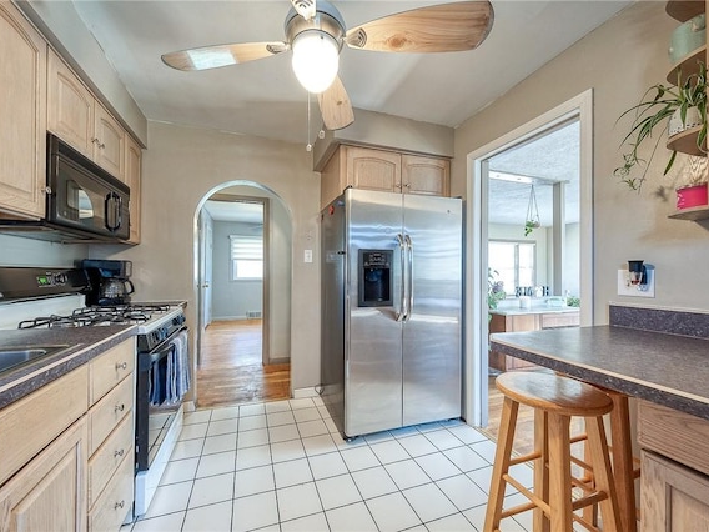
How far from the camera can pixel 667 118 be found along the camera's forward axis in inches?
49.3

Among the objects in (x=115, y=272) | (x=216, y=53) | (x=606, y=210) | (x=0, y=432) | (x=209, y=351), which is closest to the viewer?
(x=0, y=432)

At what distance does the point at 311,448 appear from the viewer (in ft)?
6.74

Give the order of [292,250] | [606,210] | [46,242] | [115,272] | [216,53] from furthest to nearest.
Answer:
1. [292,250]
2. [115,272]
3. [46,242]
4. [606,210]
5. [216,53]

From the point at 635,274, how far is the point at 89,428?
86.8 inches

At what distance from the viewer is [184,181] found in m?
2.56

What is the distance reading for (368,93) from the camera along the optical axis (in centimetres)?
209

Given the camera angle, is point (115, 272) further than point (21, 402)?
Yes

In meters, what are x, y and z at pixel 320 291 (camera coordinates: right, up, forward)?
(-0.33, -0.24, 2.92)

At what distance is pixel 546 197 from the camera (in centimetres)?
484

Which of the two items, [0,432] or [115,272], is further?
[115,272]

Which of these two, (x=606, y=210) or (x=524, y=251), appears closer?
(x=606, y=210)

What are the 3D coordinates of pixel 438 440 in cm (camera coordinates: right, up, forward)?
(59, -123, 220)

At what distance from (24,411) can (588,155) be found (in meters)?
2.33

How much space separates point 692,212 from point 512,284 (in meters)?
6.22

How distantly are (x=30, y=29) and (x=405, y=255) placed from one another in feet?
6.98

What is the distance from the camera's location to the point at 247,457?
1.94 metres

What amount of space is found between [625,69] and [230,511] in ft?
9.12

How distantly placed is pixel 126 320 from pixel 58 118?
99cm

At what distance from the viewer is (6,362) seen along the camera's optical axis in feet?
3.26

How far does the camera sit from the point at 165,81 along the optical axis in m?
1.97

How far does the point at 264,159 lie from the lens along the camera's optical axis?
2.78 m

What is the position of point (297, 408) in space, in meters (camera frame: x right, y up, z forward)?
(-0.49, -1.23, 2.64)
